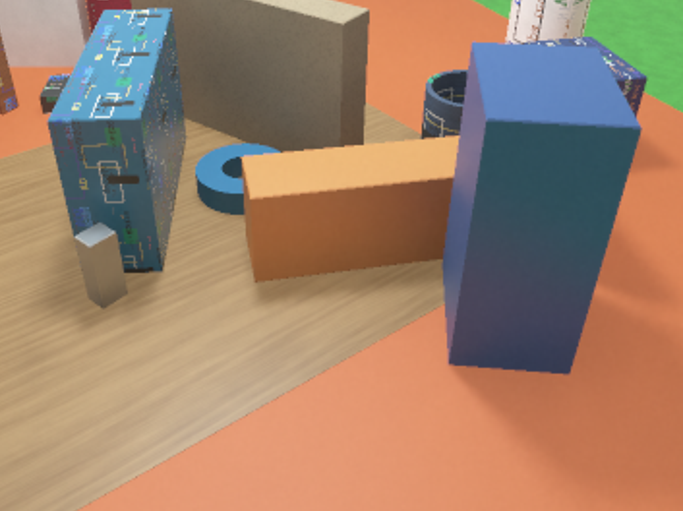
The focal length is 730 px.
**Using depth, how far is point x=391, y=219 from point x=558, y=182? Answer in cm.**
14.3

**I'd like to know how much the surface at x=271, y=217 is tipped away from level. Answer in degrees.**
90

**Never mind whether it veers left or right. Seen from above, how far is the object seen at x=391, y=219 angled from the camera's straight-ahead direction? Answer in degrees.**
76

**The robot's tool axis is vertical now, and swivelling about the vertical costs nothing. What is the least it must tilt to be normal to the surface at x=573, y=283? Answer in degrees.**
90

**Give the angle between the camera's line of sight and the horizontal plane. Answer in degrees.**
39

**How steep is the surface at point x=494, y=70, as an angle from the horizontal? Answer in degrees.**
0

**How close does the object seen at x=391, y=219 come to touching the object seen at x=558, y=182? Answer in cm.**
0.6

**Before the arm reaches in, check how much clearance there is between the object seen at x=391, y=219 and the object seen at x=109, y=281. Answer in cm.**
8.1

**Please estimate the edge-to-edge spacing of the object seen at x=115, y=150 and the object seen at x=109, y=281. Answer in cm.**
1.0

